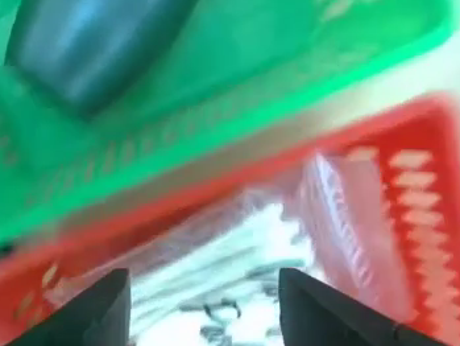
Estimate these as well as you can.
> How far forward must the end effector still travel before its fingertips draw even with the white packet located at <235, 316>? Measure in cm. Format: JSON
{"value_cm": 4.1}
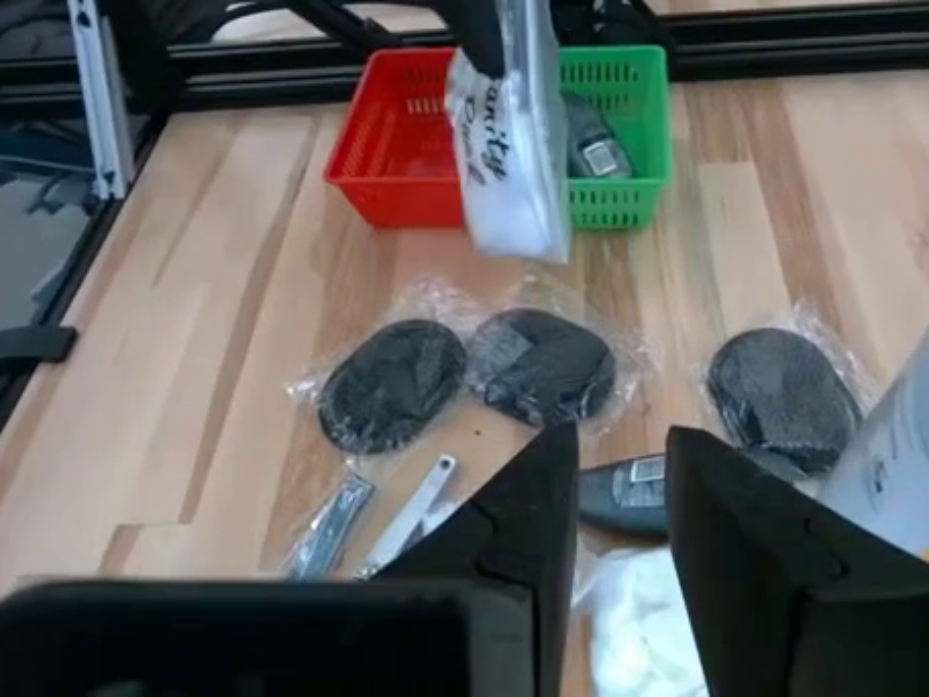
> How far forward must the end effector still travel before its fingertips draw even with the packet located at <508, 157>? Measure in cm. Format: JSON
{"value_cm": 14.1}
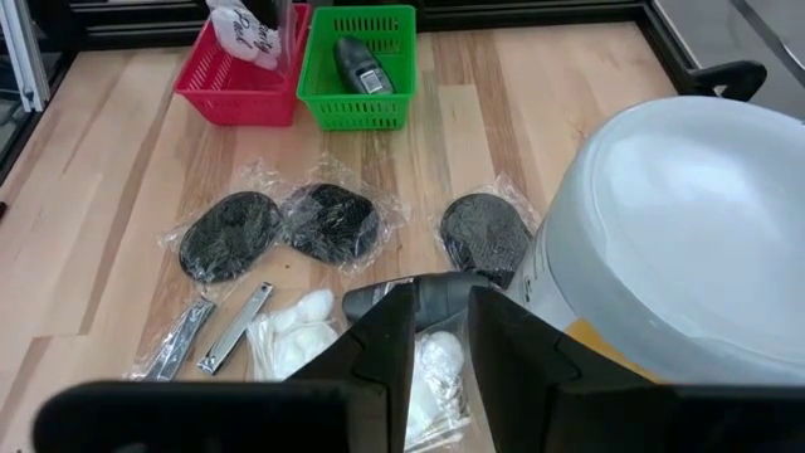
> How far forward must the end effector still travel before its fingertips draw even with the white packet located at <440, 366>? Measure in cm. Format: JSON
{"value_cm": 12.7}
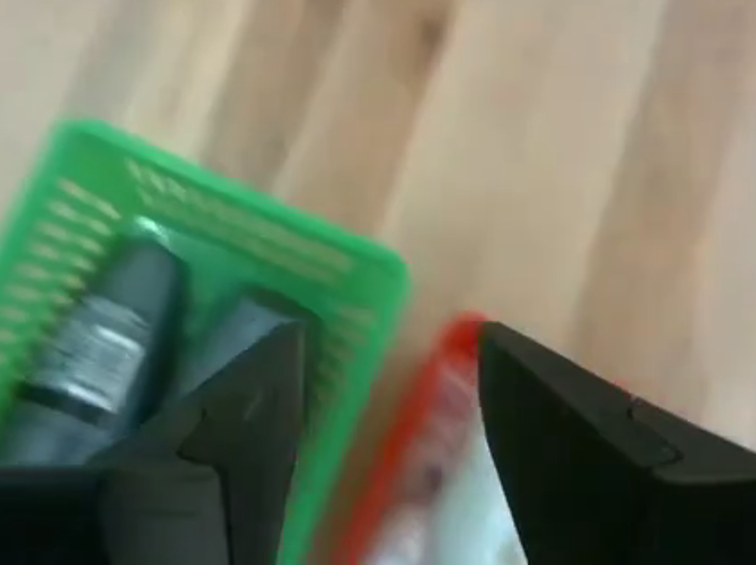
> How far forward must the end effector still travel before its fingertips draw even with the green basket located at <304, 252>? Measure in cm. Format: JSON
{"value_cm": 8.4}
